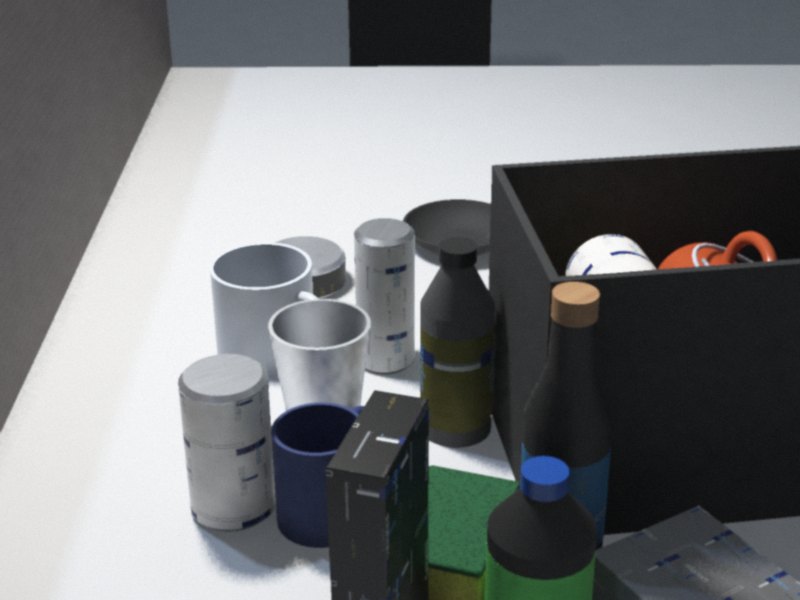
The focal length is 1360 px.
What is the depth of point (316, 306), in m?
1.135
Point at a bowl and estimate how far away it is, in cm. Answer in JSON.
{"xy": [450, 223], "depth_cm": 147.9}
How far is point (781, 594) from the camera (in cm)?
89.4
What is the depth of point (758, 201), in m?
1.125
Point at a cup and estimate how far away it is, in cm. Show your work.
Pixel: (320, 365)
Edges: (274, 355), (366, 352)
Apparent span = √((366 - 274)² + (355 - 352)²) = 92 px
Actual span ≈ 7.4 cm
Distance = focal length × actual span / apparent span = 1360 × 7.4 / 92 = 109.4 cm
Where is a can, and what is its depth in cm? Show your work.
Pixel: (227, 441)
Edges: (221, 354), (232, 530)
Apparent span = √((232 - 221)² + (530 - 354)²) = 176 px
Actual span ≈ 13.3 cm
Distance = focal length × actual span / apparent span = 1360 × 13.3 / 176 = 102.8 cm
